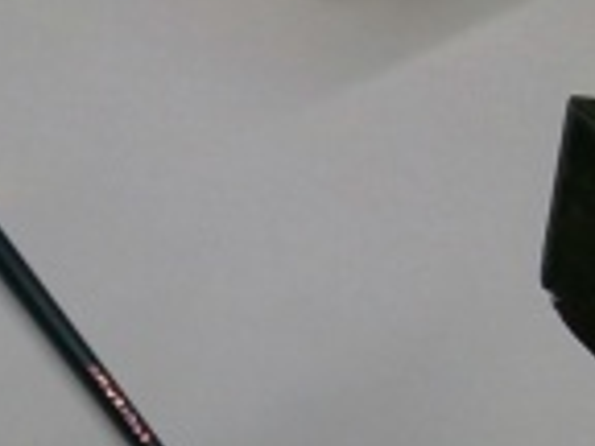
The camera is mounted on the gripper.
pixel <92, 109> z-depth ... 0.286 metres
relative depth pixel <518, 35> wrt pixel <481, 315> ... 0.101 metres
pixel <522, 158> z distance from camera ... 0.296 metres
camera-to-pixel <126, 398> distance ... 0.211 metres
pixel <419, 320> distance to camera ... 0.244 metres
depth reading for pixel <101, 22> ... 0.321 metres
